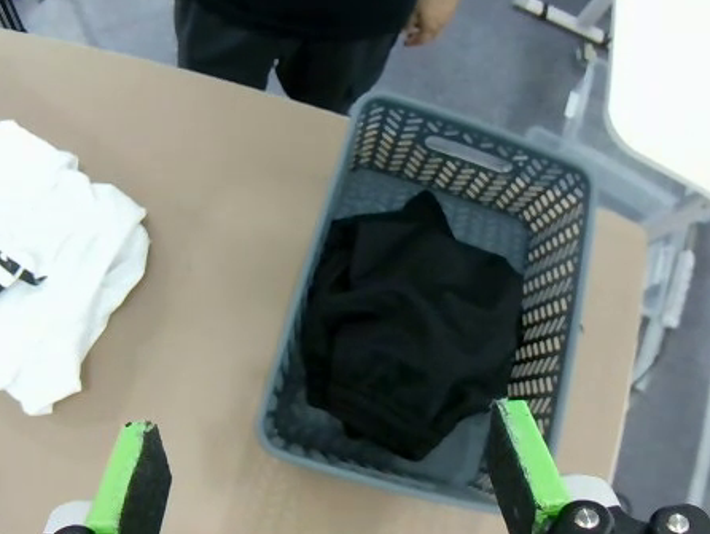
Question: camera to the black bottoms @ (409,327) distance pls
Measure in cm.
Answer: 40.5cm.

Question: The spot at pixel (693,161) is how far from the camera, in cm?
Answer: That's 66.9cm.

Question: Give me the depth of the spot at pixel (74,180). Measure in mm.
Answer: 493mm.

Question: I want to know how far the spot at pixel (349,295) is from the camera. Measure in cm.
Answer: About 41.4cm.

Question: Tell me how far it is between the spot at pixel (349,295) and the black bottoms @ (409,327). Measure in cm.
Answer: My estimate is 4.9cm.

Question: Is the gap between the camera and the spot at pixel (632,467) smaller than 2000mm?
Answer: yes

